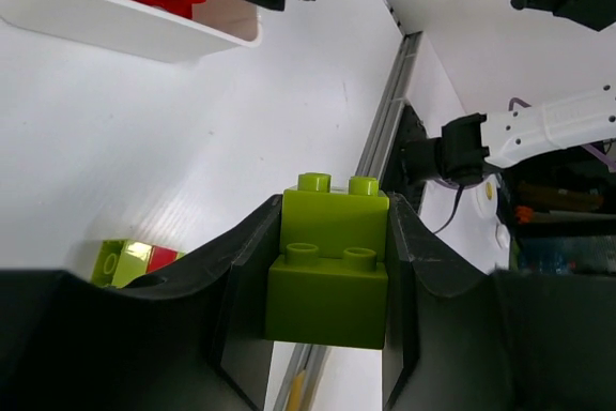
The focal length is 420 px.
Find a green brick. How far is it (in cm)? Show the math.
Pixel: (333, 268)
Opposite edges: (323, 344), (332, 193)
Apparent span = sqrt((332 - 323)**2 + (344 - 193)**2) = 151 px
Actual span ~ 4.1 cm
Depth = focal length * actual span / apparent span = 420 * 4.1 / 151 = 11.4 cm
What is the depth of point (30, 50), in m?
0.262
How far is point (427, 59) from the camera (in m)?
0.783
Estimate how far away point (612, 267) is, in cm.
399.2
